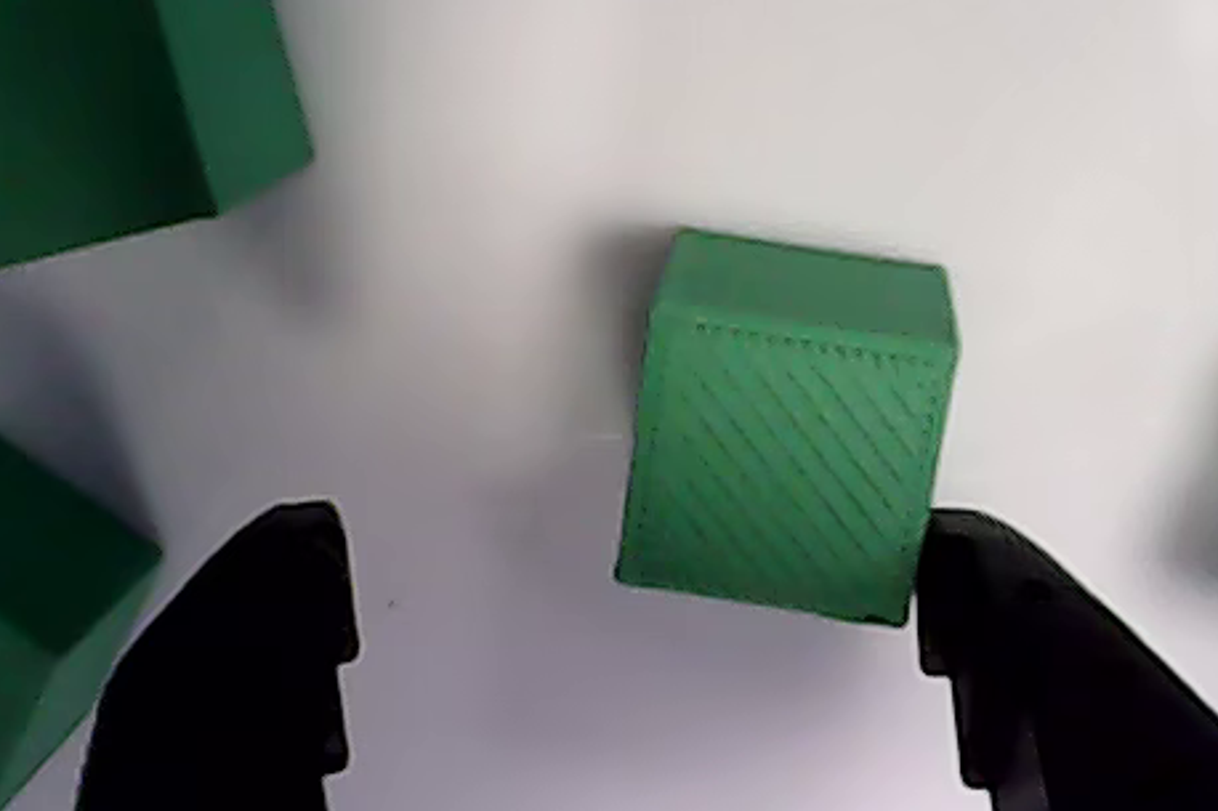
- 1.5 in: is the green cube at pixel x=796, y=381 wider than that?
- Nope
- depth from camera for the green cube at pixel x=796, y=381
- It's about 9.1 cm away.
